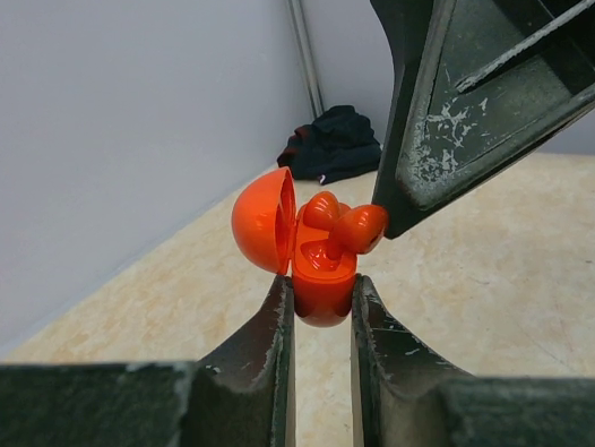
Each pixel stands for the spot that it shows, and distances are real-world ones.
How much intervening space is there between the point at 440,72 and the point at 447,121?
0.050ft

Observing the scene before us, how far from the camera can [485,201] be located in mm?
637

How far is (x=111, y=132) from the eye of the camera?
68.5cm

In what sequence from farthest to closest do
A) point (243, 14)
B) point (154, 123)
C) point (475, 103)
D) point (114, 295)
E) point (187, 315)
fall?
point (243, 14) > point (154, 123) > point (114, 295) > point (187, 315) > point (475, 103)

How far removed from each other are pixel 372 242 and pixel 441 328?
364 mm

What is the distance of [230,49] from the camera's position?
82.6 centimetres

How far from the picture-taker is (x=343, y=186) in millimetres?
792

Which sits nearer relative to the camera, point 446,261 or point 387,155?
point 387,155

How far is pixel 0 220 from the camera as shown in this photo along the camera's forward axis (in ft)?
1.943

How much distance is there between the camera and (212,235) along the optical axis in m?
0.747

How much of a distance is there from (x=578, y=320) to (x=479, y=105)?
1.302 ft

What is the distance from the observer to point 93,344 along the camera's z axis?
0.577 meters

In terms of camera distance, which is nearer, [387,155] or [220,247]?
[387,155]

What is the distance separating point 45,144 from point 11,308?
0.748ft

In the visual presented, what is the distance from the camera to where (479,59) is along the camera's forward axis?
0.125 m

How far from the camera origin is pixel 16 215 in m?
0.606

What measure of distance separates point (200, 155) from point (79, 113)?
0.724 feet

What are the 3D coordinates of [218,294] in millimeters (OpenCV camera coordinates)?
(-105, 96, 602)

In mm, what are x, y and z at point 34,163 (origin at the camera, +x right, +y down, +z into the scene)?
(-352, -80, 612)

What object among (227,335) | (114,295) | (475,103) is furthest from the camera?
(114,295)

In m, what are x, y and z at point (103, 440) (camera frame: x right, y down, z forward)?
(-0.014, 0.016, 0.033)

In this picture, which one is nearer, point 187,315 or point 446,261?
point 446,261

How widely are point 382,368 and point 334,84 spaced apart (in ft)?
3.133
